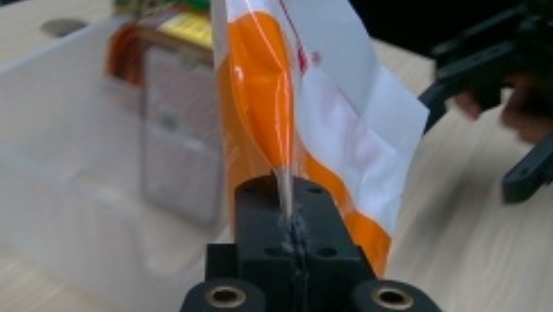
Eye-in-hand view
**Given the spot at pixel (x=219, y=222) and the spot at pixel (x=39, y=308), return the one farther from the camera. Reply in plain English.**
The spot at pixel (x=219, y=222), I'd say.

**What is the distance between the camera and the spot at pixel (x=292, y=203)? Reply in plain English.**
100 millimetres, roughly.

**distance from camera to the spot at pixel (x=517, y=192)? Reply in plain English.**
About 263 millimetres.

**In this photo, does the spot at pixel (x=201, y=74) lie less than 100 millimetres from the point the shot was taken from? Reply YES or NO.**
NO

**How far does the spot at pixel (x=292, y=203) sit from the spot at pixel (x=201, y=74)? Reply in plain English.**
168 millimetres or so.

**How far is the spot at pixel (x=540, y=165) from where the picture was taken? Reply in plain English.**
Around 261 millimetres.

